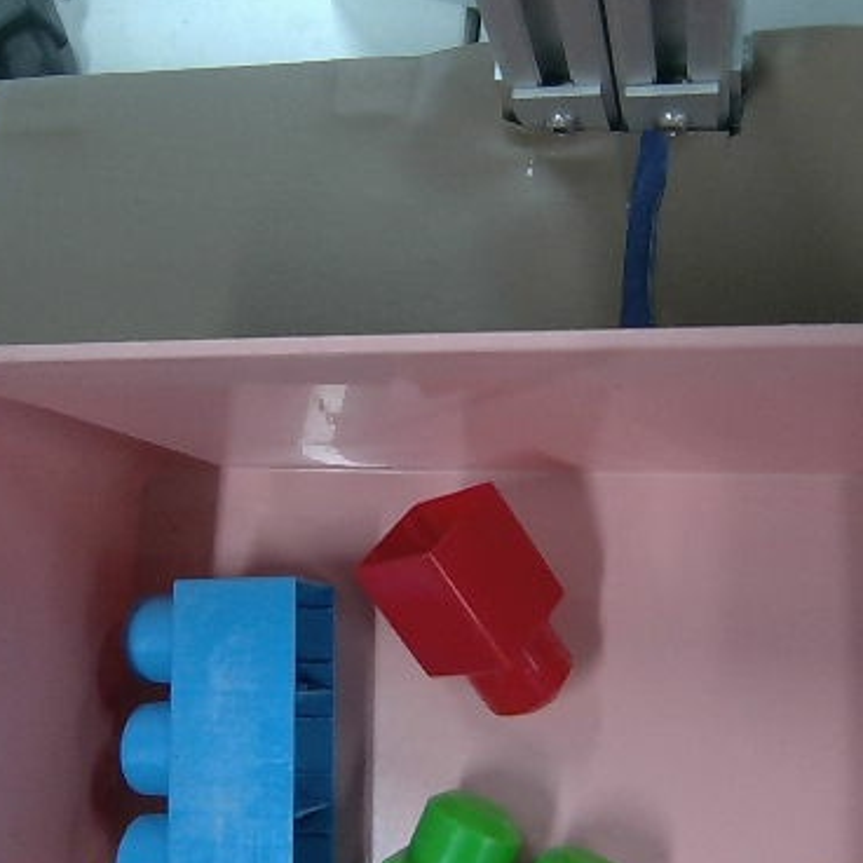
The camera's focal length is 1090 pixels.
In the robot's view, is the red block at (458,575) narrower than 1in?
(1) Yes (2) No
2
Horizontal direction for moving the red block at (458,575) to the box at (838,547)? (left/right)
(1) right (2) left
1
